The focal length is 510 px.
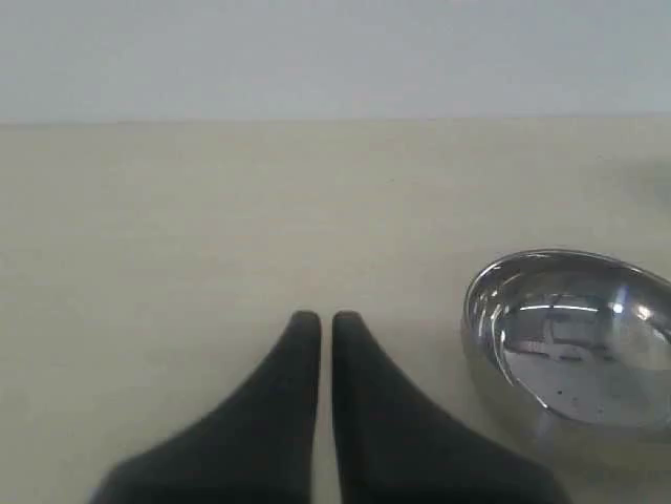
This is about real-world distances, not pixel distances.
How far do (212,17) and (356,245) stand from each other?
0.326 metres

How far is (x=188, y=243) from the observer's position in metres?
0.464

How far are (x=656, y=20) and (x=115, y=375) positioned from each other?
686 mm

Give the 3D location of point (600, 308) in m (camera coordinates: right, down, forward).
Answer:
(0.186, 0.055, 0.362)

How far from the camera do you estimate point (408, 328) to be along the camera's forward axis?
14.64 inches

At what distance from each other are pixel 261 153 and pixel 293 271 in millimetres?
229

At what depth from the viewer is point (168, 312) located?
15.38 inches

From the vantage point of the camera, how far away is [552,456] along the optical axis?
28.8 cm

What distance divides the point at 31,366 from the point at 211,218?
0.654ft

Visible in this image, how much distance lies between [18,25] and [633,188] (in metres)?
0.684

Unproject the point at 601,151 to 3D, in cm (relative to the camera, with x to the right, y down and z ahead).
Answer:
(30.8, -8.8, 59.9)

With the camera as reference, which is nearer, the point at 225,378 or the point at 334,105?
the point at 225,378

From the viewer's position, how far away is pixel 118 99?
2.127 ft

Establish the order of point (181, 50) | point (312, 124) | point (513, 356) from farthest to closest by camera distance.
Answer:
point (312, 124), point (181, 50), point (513, 356)

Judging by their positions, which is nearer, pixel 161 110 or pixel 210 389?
pixel 210 389

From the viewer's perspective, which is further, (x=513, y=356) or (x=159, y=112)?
(x=159, y=112)

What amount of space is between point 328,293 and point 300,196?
0.153m

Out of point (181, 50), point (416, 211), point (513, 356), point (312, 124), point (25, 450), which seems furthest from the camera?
point (312, 124)

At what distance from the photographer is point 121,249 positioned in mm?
459

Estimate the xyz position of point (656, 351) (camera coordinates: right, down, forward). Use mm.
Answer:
(217, 82, 350)

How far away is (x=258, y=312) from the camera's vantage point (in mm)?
388

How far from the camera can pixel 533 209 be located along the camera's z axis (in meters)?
0.502

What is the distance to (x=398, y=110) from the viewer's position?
2.230ft
